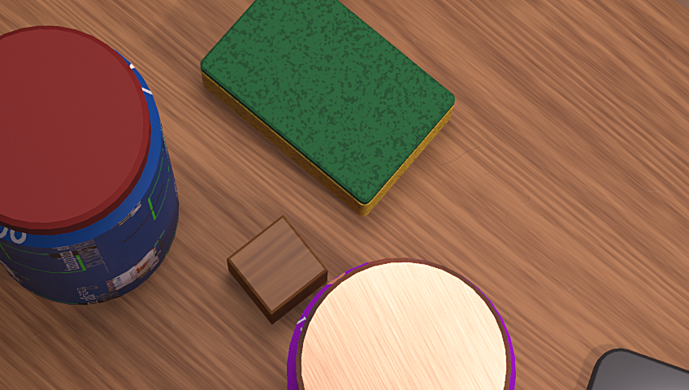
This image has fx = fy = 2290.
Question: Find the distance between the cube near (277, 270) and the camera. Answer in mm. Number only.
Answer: 922

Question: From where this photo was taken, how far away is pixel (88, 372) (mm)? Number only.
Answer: 941

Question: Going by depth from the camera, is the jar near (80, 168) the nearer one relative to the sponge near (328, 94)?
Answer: yes

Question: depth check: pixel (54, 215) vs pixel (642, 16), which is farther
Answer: pixel (642, 16)

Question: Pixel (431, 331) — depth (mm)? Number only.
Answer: 832

